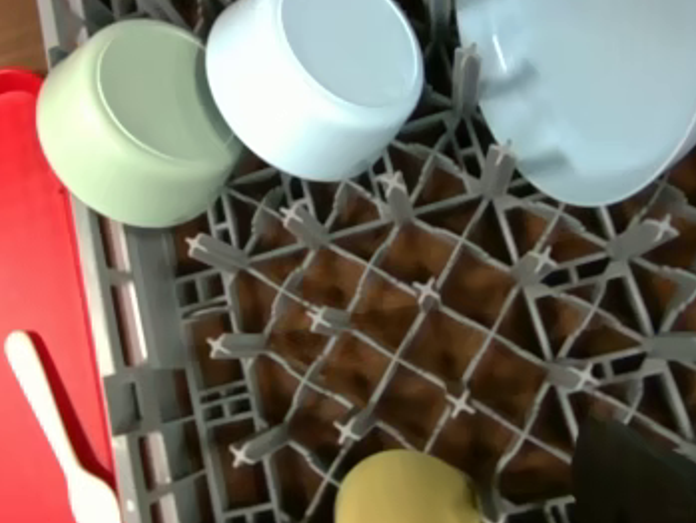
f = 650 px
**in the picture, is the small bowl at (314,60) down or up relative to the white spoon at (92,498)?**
up

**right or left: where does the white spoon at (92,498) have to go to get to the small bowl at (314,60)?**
right

